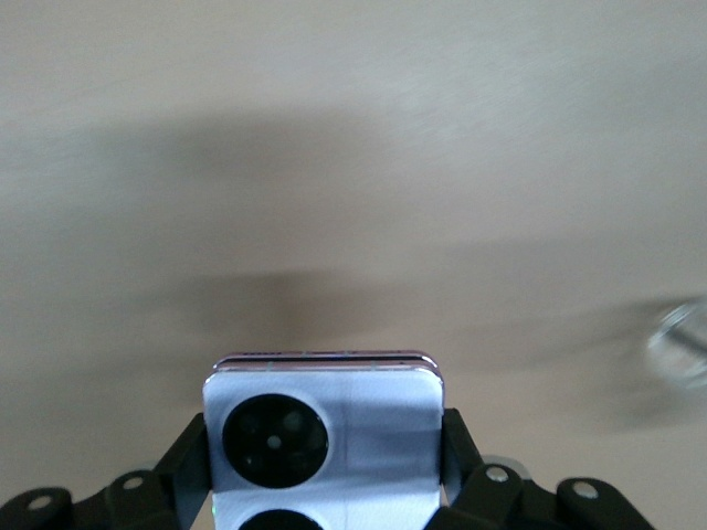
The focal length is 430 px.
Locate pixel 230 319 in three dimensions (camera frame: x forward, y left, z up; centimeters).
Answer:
(26.8, 7.9, -3.3)

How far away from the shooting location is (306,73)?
0.738ft

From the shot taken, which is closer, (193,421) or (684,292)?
(193,421)

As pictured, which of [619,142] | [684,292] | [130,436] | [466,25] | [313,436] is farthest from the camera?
[130,436]

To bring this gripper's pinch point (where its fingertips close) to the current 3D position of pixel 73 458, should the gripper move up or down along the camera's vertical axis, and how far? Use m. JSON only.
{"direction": "down", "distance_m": 0.076}

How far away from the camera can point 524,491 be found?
0.104 m

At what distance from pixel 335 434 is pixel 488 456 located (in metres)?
0.224

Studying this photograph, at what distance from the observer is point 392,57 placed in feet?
0.734

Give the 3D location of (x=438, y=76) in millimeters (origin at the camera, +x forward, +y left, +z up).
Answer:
(227, -44, 102)

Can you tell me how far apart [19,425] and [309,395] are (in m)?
0.280

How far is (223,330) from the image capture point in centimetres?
27.0

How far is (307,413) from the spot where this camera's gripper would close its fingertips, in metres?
0.043

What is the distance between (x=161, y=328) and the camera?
269 millimetres

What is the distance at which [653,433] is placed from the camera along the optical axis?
0.304m

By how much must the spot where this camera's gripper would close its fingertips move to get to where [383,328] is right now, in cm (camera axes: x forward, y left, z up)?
(10.9, -2.8, 2.0)

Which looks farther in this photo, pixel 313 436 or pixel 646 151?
pixel 646 151

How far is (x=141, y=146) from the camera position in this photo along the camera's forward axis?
234 mm

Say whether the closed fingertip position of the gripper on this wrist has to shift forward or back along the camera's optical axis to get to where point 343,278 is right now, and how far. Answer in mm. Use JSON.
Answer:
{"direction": "forward", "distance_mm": 98}

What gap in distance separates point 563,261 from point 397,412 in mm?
183

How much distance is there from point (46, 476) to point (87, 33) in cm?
29.5

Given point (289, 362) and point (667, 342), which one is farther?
point (667, 342)

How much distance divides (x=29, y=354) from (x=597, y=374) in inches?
14.75

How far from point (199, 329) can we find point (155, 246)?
0.058m

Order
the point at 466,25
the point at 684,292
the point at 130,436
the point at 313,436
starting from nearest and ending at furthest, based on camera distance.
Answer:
the point at 313,436
the point at 466,25
the point at 684,292
the point at 130,436

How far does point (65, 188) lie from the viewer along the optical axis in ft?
0.789

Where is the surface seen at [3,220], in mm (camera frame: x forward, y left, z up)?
(245, 204, 27)

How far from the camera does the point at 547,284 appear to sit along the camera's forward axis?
26.6 cm
